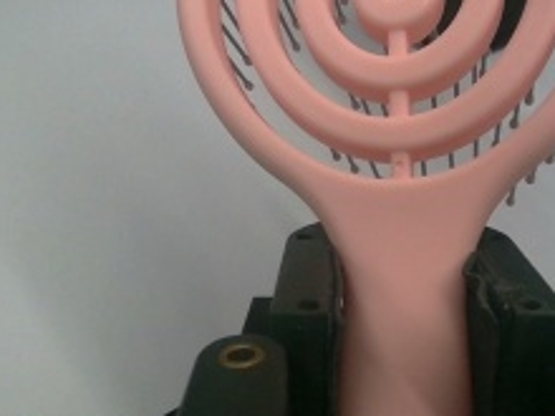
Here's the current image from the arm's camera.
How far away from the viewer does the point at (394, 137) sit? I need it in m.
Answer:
around 0.071 m
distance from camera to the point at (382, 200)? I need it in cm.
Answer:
around 7.4 cm
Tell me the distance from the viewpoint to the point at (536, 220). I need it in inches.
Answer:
around 7.5 in
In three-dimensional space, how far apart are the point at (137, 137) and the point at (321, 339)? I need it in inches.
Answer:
around 6.2 in
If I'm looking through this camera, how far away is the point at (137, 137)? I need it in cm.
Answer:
around 20.5 cm
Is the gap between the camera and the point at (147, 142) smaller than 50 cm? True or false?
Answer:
true
